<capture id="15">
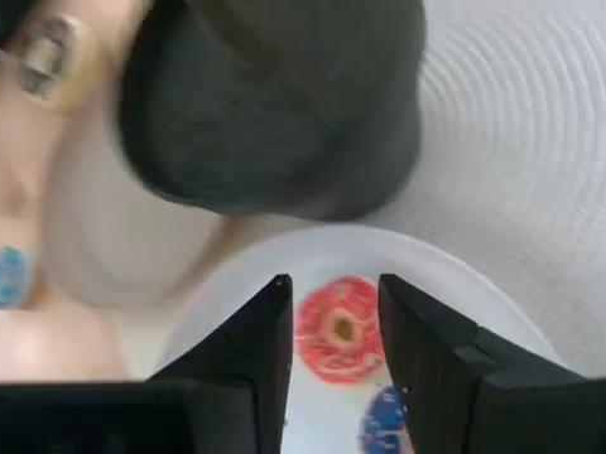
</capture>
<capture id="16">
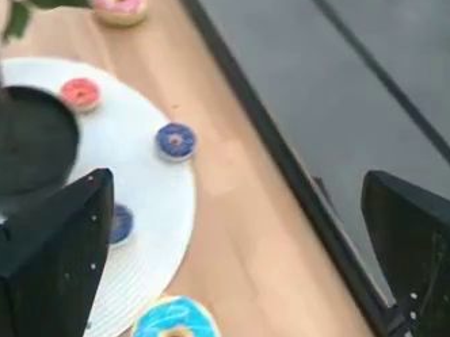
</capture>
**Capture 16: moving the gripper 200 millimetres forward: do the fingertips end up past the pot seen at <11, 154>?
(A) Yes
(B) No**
B

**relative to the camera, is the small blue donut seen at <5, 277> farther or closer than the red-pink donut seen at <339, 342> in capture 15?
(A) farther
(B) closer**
A

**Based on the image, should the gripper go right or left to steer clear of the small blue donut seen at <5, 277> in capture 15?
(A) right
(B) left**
A

